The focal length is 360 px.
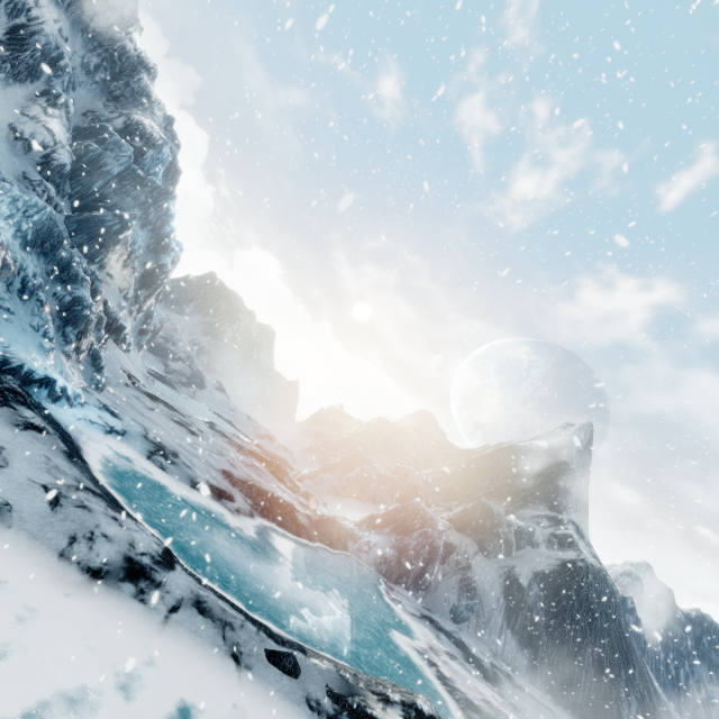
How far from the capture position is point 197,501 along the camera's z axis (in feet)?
43.4

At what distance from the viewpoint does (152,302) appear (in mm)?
33938

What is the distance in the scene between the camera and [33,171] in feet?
72.9

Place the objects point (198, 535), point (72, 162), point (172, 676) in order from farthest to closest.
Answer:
point (72, 162) → point (198, 535) → point (172, 676)

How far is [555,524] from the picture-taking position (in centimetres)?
3941

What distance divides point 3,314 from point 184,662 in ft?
42.2

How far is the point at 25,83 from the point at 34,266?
64.8 feet

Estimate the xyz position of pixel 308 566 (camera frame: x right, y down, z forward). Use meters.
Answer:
(-2.32, 9.41, 16.33)

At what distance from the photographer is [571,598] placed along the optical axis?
1125 inches

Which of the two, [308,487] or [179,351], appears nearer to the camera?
[308,487]

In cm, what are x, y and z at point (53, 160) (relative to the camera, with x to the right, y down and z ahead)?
(-1989, -1296, 2336)

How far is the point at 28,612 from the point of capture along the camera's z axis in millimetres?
4879

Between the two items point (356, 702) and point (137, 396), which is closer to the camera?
point (356, 702)

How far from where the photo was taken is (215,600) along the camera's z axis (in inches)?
292

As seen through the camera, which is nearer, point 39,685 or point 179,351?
point 39,685

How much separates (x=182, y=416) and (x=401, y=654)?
19.1 m

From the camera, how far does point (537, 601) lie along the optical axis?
28359 millimetres

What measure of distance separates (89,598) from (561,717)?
87.6 feet

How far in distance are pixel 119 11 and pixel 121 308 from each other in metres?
28.2

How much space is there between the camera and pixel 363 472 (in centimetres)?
4231

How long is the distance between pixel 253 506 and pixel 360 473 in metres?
26.1

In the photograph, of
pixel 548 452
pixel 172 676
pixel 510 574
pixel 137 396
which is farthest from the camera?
pixel 548 452

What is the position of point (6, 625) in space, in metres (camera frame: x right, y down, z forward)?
(-4.45, 3.34, 4.52)
